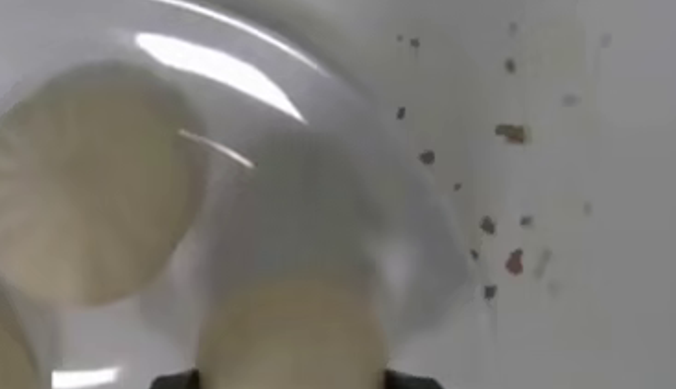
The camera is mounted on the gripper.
Q1. How far away from the viewer does the point at (x=46, y=192) sit? Use meters.
A1. 0.212 m

Q2. Along the viewing direction, how far away is the point at (x=83, y=220)? Use meters.
A2. 0.215 m

Q3. Estimate the real-world distance between the point at (x=468, y=212) and the point at (x=46, y=192). Use meters.
A3. 0.174 m

